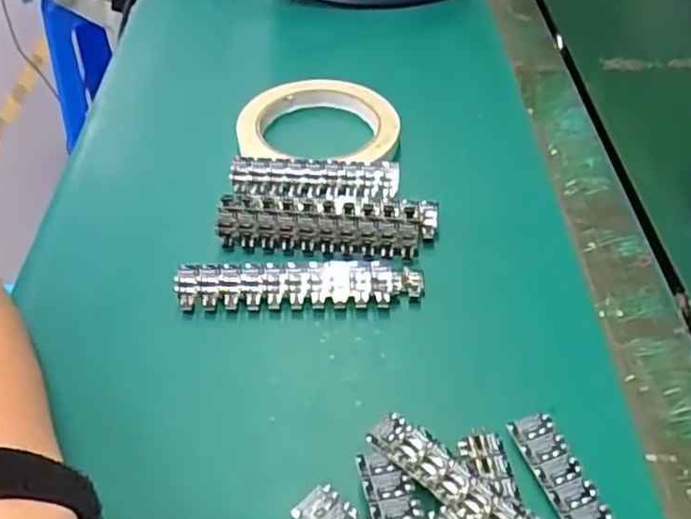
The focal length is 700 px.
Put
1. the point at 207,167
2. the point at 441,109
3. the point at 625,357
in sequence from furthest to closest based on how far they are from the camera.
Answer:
the point at 207,167, the point at 441,109, the point at 625,357

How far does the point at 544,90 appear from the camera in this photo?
50.8 centimetres

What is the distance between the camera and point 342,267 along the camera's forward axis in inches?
14.01

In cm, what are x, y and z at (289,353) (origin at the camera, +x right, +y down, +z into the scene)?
(-2.7, 4.6, 34.0)

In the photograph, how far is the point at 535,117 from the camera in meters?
0.48

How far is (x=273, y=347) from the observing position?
345 mm

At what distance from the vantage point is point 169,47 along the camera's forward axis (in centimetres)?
69.4

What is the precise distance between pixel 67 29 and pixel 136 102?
657mm

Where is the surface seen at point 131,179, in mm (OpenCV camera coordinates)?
(-269, -101, 879)

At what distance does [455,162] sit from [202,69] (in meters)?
0.34

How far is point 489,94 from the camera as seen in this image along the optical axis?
1.639 ft

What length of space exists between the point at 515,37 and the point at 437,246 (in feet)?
0.88

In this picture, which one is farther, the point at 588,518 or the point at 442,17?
the point at 442,17

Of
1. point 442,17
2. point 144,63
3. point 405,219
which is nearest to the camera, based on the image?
point 405,219

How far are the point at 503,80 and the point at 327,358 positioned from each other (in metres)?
0.27

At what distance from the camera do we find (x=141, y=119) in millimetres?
801

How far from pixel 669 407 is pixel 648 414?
0.01 meters

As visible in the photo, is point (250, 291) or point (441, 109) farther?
point (441, 109)

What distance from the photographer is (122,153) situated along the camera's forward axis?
0.85 metres

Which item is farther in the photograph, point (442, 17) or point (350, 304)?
point (442, 17)

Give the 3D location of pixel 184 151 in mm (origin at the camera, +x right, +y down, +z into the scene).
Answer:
(-191, -128, 829)

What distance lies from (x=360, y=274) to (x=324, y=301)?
0.90 inches

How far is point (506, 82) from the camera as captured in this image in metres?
0.50
